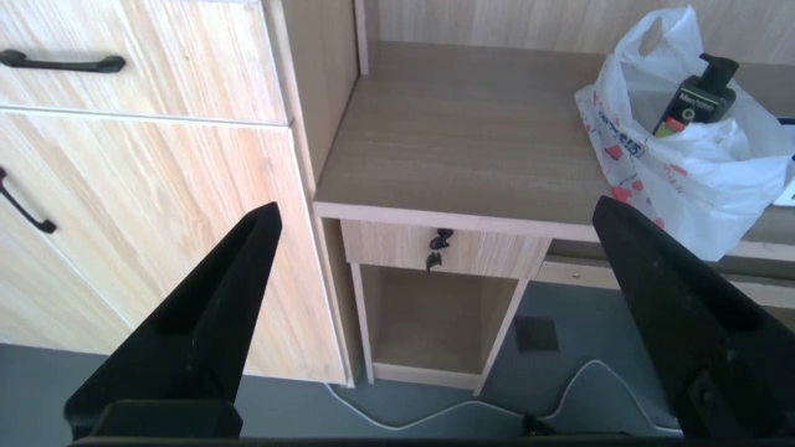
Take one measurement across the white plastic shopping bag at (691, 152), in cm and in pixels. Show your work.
Real span ≈ 29.3 cm
Edges: (613, 52), (750, 228)
Apparent span = √((750 - 613)² + (228 - 52)²) = 223 px
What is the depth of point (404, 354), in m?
1.016
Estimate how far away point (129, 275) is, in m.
0.742
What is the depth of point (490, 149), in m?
0.602
